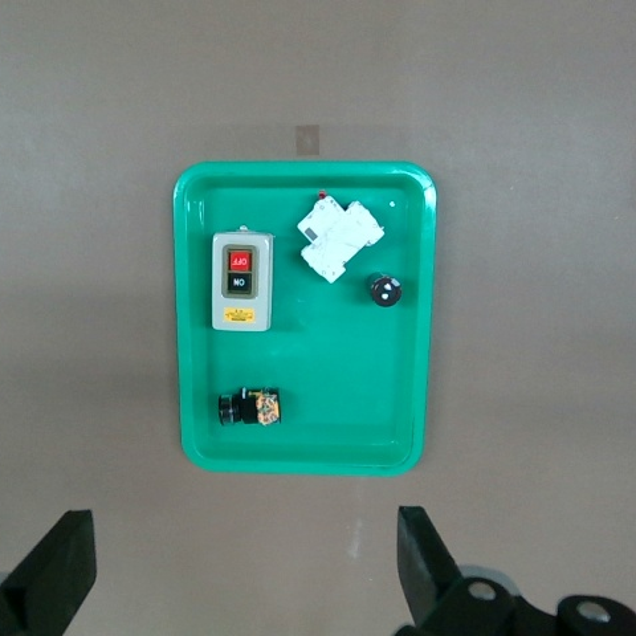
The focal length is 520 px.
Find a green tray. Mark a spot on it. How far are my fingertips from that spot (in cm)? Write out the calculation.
Where the fingertips would meet: at (248, 517), depth ≈ 16.4 cm
Green tray: at (305, 437), depth ≈ 58.7 cm
Forward = object depth - fingertip depth = 58.7 - 16.4 = 42.3 cm
Right of the fingertips ≈ 3.8 cm
Down from the fingertips ≈ 6.8 cm
Total distance = sqrt(forward^2 + right^2 + down^2) = sqrt(42.3^2 + 3.8^2 + 6.8^2) = 43.0 cm
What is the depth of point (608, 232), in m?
0.53
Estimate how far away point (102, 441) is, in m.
0.60
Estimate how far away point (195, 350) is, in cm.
55.3
